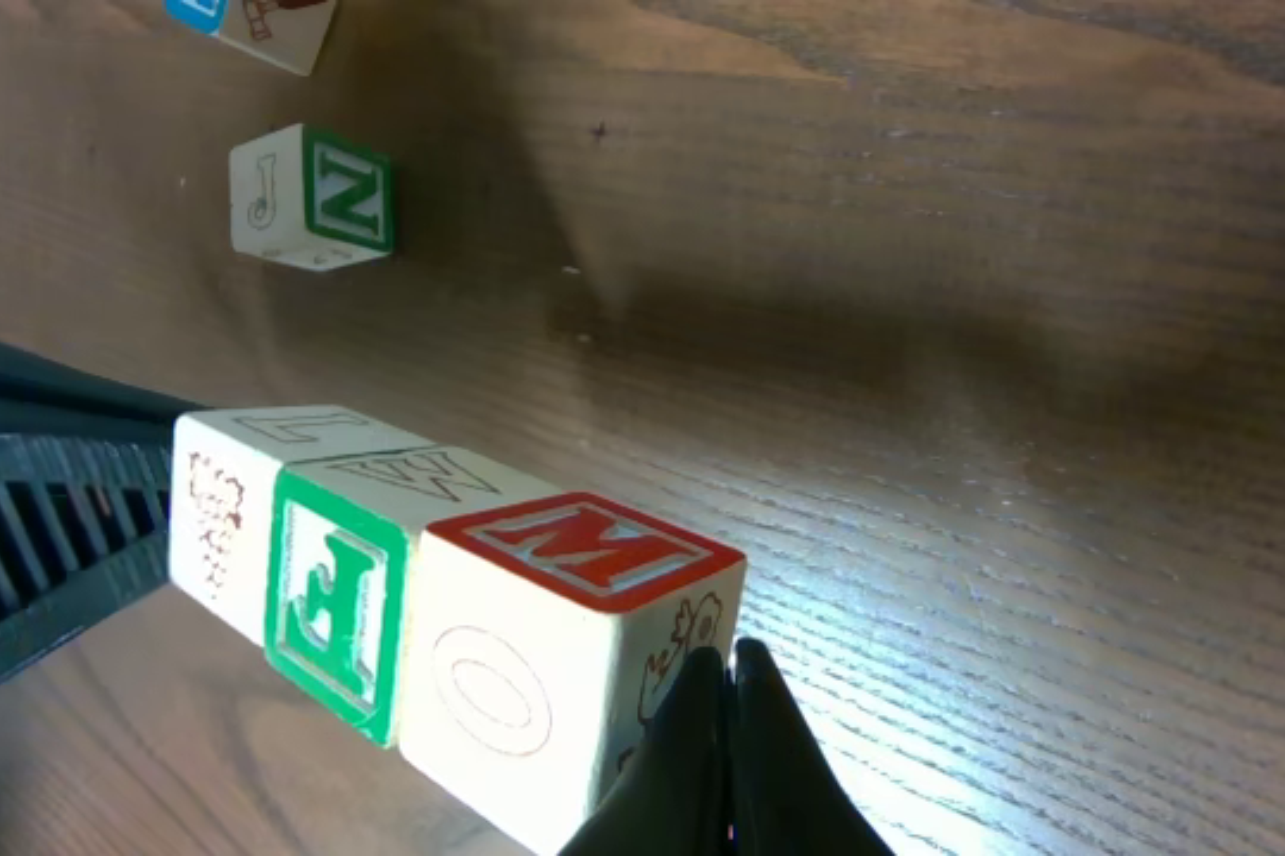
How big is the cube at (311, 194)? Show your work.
Real span: about 3.9 cm
Endpoints: (309, 129), (314, 269)
Apparent span = sqrt((314 - 309)^2 + (269 - 129)^2) = 140 px
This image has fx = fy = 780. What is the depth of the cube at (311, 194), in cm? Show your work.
Distance from the camera = focal length * real span / apparent span = 780 * 3.9 / 140 = 21.7 cm
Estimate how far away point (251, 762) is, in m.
0.250
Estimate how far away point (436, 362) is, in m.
0.215
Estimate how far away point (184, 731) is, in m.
0.266
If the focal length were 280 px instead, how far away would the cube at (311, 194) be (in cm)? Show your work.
Distance from the camera = focal length * real span / apparent span = 280 * 3.9 / 140 = 7.8 cm
